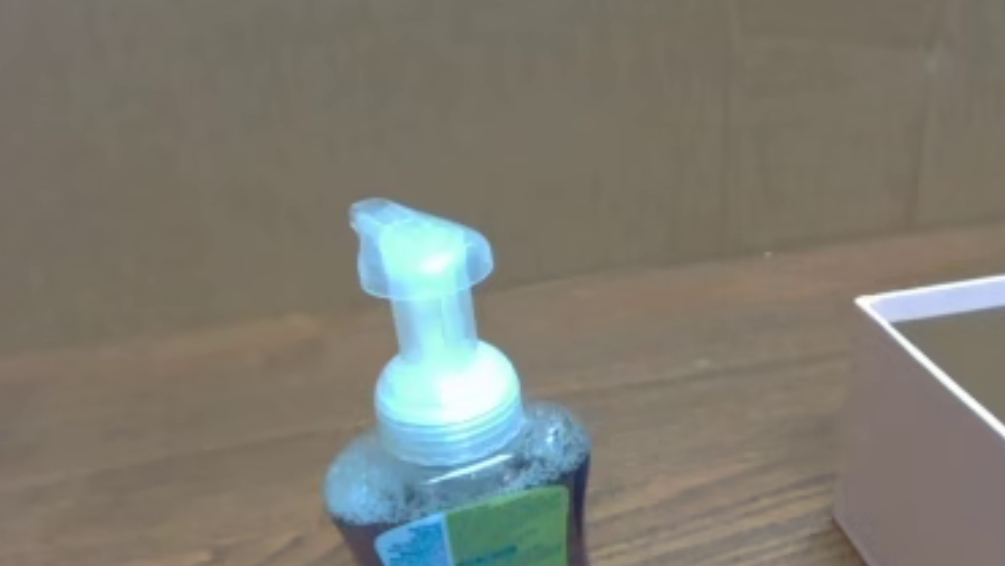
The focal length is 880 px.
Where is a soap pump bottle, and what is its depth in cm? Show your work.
Location: (453, 486)
Opposite edges: (329, 471), (589, 451)
Apparent size = sqrt((589 - 329)**2 + (471 - 451)**2) = 261 px
True size ~ 7.8 cm
Depth = focal length * true size / apparent size = 880 * 7.8 / 261 = 26.3 cm
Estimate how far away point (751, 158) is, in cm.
61.0
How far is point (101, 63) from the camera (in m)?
0.513
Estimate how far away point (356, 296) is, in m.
0.610
